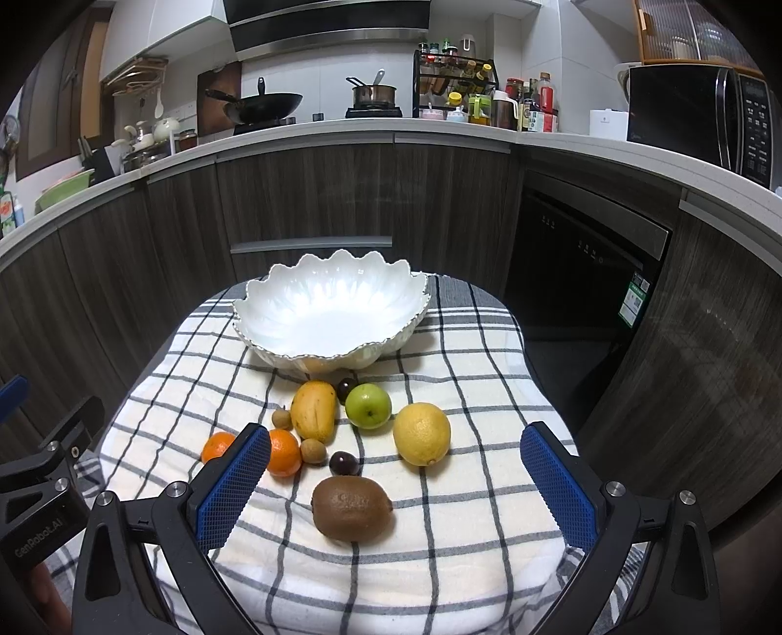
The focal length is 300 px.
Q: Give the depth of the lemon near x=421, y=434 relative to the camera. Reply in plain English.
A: The distance from the camera to the lemon near x=421, y=434 is 25.1 centimetres.
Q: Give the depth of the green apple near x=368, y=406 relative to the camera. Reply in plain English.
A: The distance from the camera to the green apple near x=368, y=406 is 29.2 centimetres.
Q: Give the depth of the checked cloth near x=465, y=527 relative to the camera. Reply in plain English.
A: The distance from the camera to the checked cloth near x=465, y=527 is 21.9 centimetres.
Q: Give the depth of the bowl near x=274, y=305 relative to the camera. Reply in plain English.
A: The distance from the camera to the bowl near x=274, y=305 is 46.2 centimetres.
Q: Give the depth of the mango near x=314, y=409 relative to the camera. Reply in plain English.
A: The distance from the camera to the mango near x=314, y=409 is 29.2 centimetres.
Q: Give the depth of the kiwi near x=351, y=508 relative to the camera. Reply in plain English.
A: The distance from the camera to the kiwi near x=351, y=508 is 19.3 centimetres.
